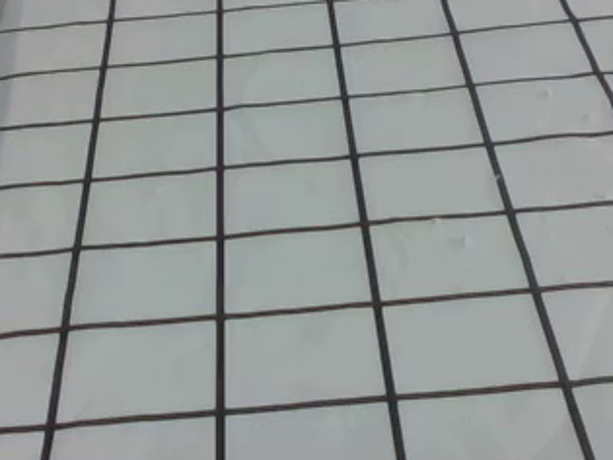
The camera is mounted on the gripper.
Operator: If I'm looking through this camera, how far away is the spot at pixel (63,381)? [centimetres] No need to be exact.
Robot: 35
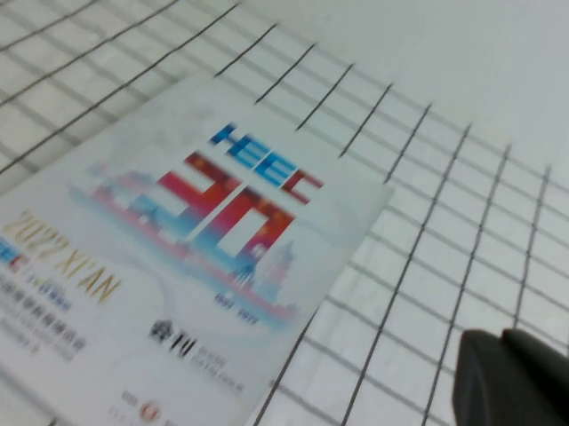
Operator: If I'm looking through this camera, how far away is the spot at pixel (152,332)? [centimetres] No need to be exact.
Robot: 32
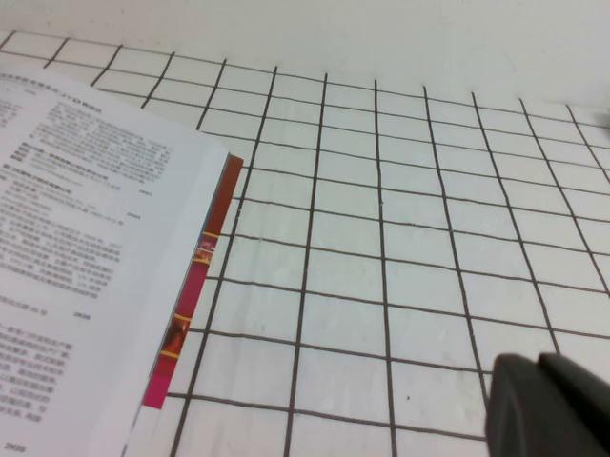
Operator: If I'm looking through this camera, how far away is the spot at pixel (576,16)? [centimetres] No need to be exact.
Robot: 52
